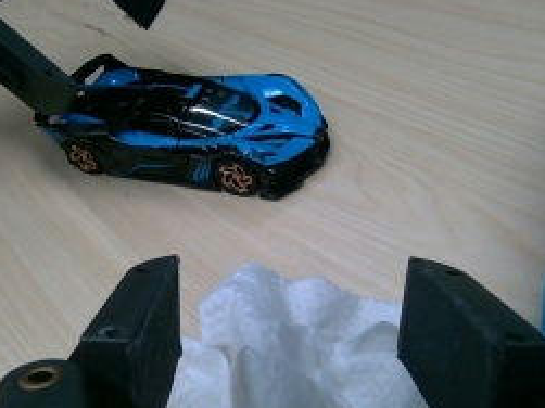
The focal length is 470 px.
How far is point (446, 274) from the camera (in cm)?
9.1
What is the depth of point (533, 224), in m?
0.183
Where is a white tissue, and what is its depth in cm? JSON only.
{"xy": [292, 367], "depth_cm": 12.9}
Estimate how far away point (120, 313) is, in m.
0.077
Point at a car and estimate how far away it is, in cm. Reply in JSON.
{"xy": [224, 131], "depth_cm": 22.0}
